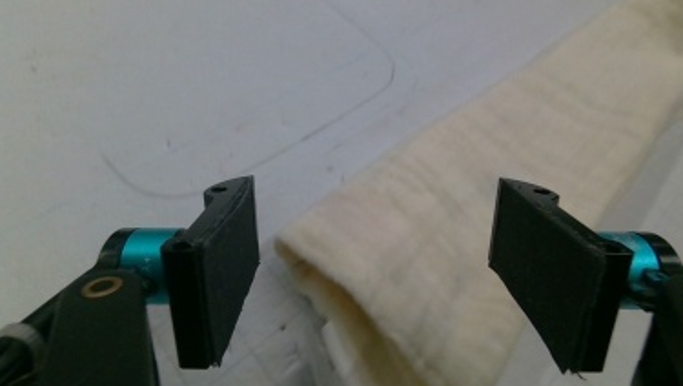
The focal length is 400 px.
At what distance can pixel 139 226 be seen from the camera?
0.140 m

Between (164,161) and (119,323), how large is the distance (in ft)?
0.366

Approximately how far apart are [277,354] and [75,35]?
0.176 m

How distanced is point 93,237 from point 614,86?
0.782 ft

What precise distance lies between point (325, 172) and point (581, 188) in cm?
10.1

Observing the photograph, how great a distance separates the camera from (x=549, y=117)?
0.578ft

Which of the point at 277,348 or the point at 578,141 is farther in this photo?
the point at 578,141

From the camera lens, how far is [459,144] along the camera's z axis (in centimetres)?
16.0

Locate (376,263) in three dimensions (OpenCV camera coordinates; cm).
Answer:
(1.0, 2.1, 11.9)

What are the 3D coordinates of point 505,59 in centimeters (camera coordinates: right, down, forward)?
(9.6, -7.8, 22.9)

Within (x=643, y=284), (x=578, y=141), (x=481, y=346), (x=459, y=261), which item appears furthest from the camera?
(x=578, y=141)

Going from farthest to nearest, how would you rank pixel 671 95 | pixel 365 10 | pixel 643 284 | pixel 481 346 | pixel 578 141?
1. pixel 365 10
2. pixel 671 95
3. pixel 578 141
4. pixel 481 346
5. pixel 643 284

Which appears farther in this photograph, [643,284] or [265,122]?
[265,122]

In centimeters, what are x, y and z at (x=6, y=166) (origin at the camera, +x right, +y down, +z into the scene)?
(-12.4, -1.0, 14.4)

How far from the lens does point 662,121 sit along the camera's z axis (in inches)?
7.03

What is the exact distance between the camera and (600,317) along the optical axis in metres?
0.069

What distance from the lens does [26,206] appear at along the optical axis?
13.7 cm

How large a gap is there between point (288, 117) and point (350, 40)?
2.67 inches

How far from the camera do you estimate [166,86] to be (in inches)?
6.97

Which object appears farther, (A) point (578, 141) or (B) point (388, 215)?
(A) point (578, 141)

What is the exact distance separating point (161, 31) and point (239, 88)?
55 millimetres

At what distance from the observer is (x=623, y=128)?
172 millimetres

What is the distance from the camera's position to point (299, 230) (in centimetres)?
12.5
